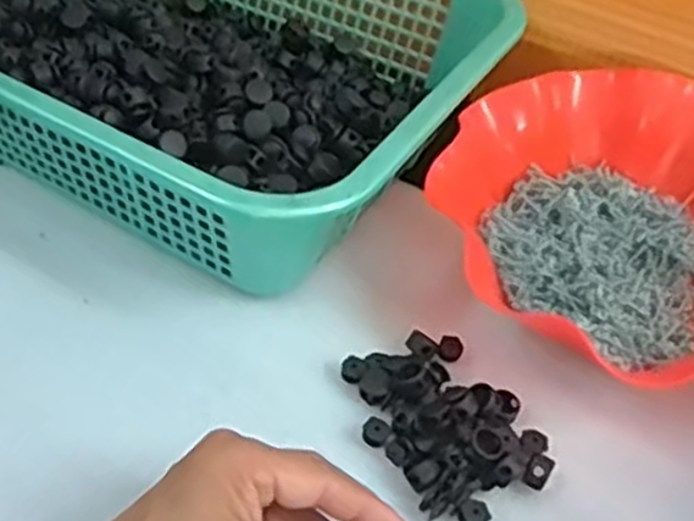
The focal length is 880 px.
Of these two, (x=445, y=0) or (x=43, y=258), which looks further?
(x=445, y=0)

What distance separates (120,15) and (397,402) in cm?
31.8

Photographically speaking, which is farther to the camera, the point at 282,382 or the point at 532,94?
the point at 532,94

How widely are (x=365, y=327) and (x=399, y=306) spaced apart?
0.087ft

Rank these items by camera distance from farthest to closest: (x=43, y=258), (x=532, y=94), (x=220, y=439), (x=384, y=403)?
(x=532, y=94) → (x=43, y=258) → (x=384, y=403) → (x=220, y=439)

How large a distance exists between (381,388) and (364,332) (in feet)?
0.145

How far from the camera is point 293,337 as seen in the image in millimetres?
499

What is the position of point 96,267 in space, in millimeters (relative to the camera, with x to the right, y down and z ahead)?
(-153, 5, 522)

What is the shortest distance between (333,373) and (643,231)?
0.700 feet

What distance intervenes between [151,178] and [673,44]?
0.354m

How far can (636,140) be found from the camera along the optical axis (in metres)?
0.601

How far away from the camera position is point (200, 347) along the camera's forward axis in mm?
488

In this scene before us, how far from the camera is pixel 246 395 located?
0.468 m

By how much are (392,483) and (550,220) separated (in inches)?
7.99

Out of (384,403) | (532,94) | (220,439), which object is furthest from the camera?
(532,94)

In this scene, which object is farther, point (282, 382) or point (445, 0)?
point (445, 0)

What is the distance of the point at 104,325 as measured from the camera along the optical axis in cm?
48.8

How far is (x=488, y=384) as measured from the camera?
473 mm

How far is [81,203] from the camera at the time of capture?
55.2 cm

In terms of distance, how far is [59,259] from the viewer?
1.709 ft

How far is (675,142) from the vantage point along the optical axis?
589mm

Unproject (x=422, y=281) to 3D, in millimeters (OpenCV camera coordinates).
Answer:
(44, 13, 540)

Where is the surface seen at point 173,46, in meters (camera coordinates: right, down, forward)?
(-0.110, -0.135, 0.548)
